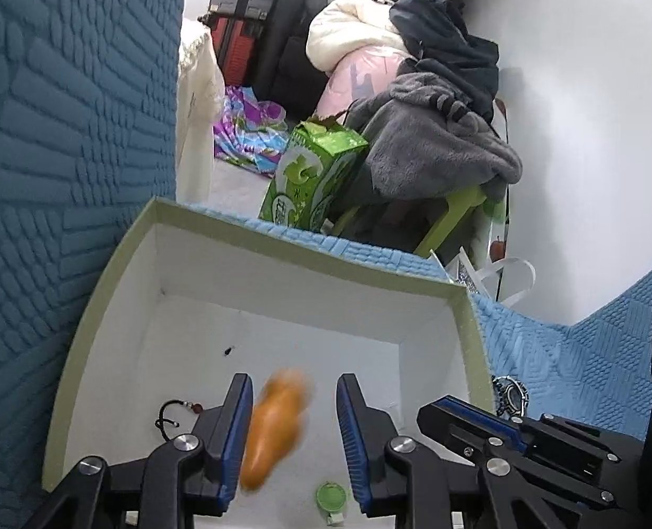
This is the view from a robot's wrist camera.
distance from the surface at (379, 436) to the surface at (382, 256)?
Somewhere around 32.7 centimetres.
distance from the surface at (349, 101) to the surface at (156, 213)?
Somewhere around 87.8 centimetres.
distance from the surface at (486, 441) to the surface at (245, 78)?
Somewhere around 150.7 centimetres.
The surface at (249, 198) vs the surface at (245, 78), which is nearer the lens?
Closer: the surface at (249, 198)
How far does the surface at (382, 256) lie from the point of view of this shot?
About 40.0 centimetres from the camera.
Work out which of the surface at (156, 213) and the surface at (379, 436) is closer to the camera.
The surface at (379, 436).
